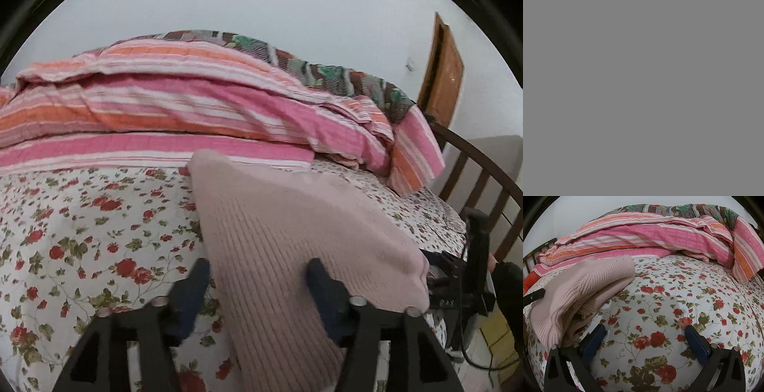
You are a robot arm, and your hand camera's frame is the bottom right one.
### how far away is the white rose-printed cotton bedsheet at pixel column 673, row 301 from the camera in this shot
0.137m.

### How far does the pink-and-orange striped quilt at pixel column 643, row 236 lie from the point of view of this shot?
0.295m.

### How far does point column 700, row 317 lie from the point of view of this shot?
0.108m.

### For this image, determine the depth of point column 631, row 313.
0.122m.

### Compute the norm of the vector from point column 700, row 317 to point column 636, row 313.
0.087m.

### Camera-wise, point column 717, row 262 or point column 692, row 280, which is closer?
Point column 692, row 280.

